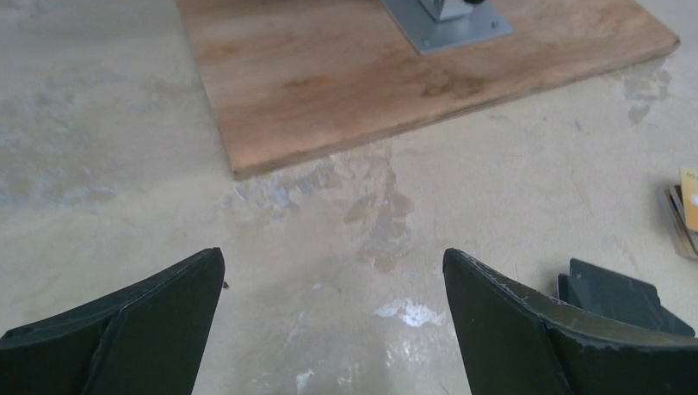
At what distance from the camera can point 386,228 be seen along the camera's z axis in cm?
24.1

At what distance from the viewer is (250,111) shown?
0.856 ft

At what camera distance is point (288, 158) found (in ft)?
0.821

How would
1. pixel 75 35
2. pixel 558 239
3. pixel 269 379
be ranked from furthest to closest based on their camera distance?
pixel 75 35
pixel 558 239
pixel 269 379

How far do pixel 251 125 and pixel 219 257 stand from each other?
5.18 inches

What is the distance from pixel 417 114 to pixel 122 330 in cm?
23.8

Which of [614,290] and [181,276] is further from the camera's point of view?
[614,290]

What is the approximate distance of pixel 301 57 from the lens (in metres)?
0.292

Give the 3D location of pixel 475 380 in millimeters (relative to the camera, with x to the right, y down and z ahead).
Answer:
(39, 56, 112)

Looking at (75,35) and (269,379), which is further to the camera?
(75,35)

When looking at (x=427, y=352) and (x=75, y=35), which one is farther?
(x=75, y=35)

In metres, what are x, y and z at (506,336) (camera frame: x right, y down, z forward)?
(0.039, 0.034, 0.090)

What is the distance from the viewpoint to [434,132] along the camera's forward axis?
285 mm

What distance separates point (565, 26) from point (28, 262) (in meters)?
0.460

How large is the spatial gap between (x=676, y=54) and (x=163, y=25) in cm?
48.8

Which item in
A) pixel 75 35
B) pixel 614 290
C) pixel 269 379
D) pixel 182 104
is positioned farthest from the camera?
pixel 75 35

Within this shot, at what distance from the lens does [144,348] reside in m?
0.091

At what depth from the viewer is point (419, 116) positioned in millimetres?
276

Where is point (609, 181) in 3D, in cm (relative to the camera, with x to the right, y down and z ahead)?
(20.0, -1.3, 28.0)

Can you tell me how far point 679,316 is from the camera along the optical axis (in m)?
0.232

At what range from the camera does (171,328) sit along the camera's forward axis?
0.105 metres

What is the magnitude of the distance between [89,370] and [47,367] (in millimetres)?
11

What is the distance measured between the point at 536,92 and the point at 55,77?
1.253ft
